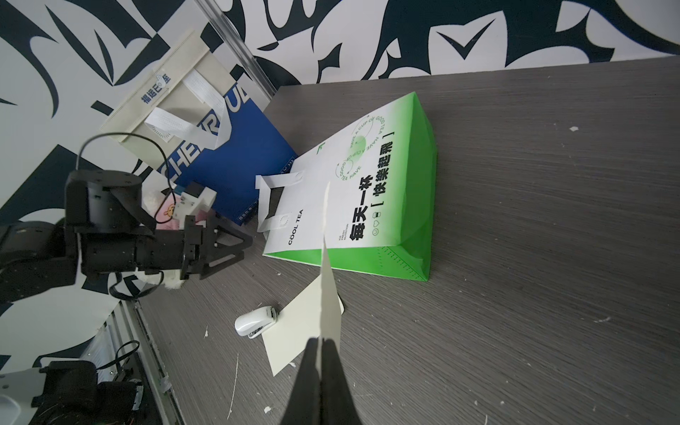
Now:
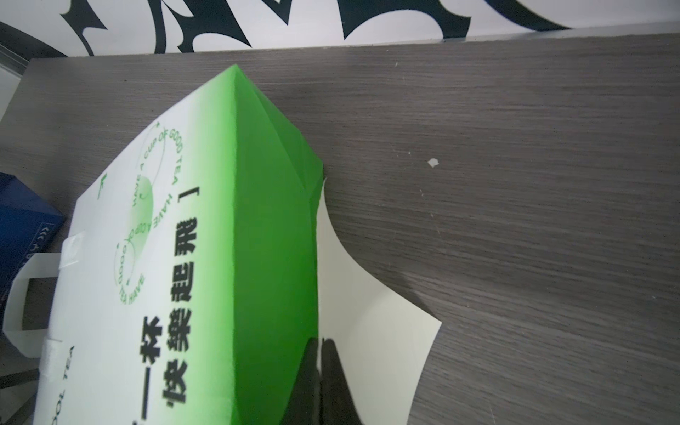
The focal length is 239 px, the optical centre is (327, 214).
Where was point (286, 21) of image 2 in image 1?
[464, 58]
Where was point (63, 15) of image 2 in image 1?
[319, 60]
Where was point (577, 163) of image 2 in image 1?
out of view
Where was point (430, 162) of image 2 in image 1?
[572, 128]
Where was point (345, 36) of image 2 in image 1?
[507, 64]
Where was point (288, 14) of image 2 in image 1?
[467, 53]
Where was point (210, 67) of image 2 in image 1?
[403, 85]
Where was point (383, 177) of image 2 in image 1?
[531, 137]
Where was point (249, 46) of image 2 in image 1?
[429, 73]
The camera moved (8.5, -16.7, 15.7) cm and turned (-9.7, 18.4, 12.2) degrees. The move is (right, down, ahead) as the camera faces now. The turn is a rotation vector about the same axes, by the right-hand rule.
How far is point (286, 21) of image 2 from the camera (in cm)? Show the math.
Same point in image 1: (464, 58)
Lens distortion: small, but non-square pixels can throw off triangulation
Depth by eye ≈ 24.8 cm
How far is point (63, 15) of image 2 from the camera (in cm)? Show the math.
Same point in image 1: (319, 60)
Lens distortion: small, but non-square pixels can throw off triangulation
Depth by eye ≈ 31.9 cm
